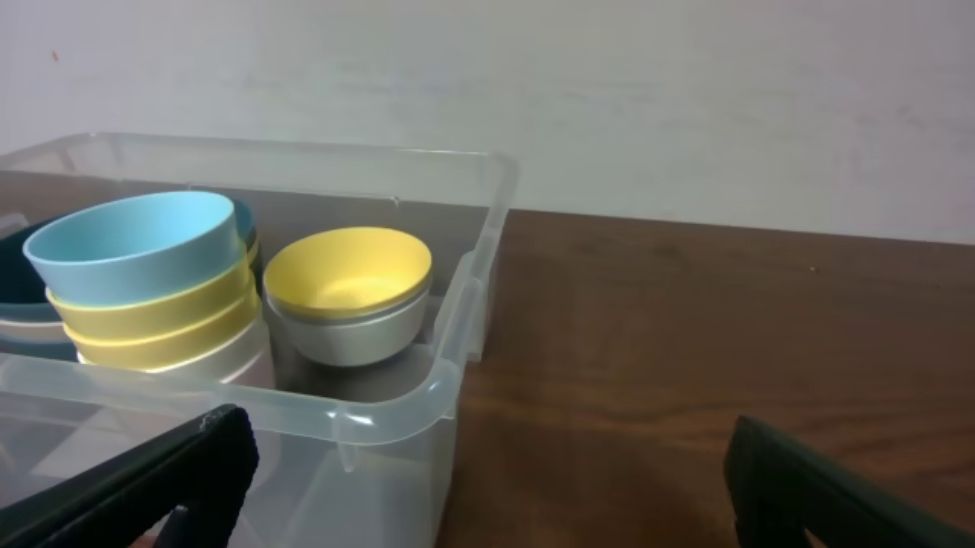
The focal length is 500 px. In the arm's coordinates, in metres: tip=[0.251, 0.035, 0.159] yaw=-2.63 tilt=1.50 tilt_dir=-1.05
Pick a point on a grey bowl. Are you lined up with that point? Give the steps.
Grey bowl: pixel (354, 338)
Spot straight below the gripper: below the picture
Gap right in the picture: about -0.089 m
Gap up in the picture: about 0.192 m
Picture right, in the arm's axes = (cos(yaw), sin(yaw)) = (cos(-2.63), sin(-2.63)) = (-0.872, -0.490)
Picture up, in the arm's axes = (-sin(yaw), cos(yaw)) = (0.490, -0.872)
Move = gap right * picture right + gap up * picture up = -0.089 * (-0.872, -0.490) + 0.192 * (0.490, -0.872) = (0.172, -0.124) m
New position = tip + move = (0.251, 0.035) + (0.172, -0.124) = (0.423, -0.089) m
Distance to move = sqrt(0.172^2 + (-0.124)^2) = 0.212 m
Lined up (within 0.02 m)? 0.212 >= 0.02, so no
